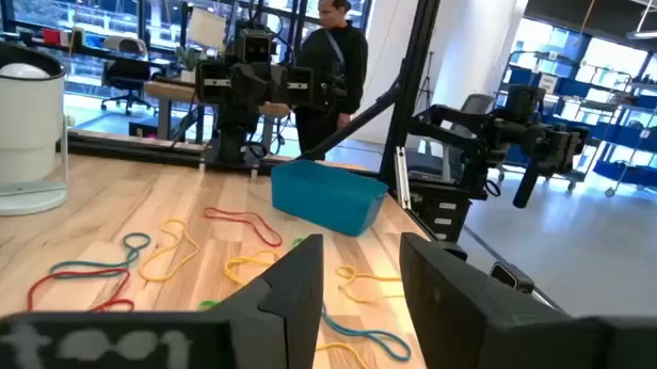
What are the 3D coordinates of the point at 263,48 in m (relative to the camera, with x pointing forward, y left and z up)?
(0.580, 0.107, 0.227)

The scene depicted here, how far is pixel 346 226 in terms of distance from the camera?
0.558 metres

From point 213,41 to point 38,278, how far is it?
2764 mm

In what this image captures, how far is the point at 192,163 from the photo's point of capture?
72.9 cm

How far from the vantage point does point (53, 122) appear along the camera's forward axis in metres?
0.449

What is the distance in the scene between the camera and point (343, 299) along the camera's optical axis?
1.321 ft

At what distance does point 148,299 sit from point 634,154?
5306mm

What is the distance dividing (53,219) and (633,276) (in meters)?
3.386

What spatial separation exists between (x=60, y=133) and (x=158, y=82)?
1689mm

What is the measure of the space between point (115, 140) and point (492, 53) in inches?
154.07

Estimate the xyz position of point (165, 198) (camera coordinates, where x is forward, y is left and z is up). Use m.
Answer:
(0.568, 0.266, -0.024)

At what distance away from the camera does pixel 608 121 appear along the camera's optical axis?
13.194 feet

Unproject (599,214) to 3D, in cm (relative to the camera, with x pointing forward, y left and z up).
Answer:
(371.9, -299.5, -33.6)

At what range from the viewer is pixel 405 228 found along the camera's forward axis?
0.629 metres

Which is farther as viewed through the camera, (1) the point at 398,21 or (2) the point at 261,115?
(1) the point at 398,21

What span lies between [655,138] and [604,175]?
63.1cm

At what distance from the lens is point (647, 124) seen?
392.4cm

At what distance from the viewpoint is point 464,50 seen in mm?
3793

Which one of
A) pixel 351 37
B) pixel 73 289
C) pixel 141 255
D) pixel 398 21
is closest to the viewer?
pixel 73 289

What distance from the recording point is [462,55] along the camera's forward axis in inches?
149.96

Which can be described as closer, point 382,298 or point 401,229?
point 382,298

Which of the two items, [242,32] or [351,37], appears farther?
[351,37]

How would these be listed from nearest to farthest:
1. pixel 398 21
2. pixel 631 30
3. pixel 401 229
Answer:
1. pixel 401 229
2. pixel 398 21
3. pixel 631 30
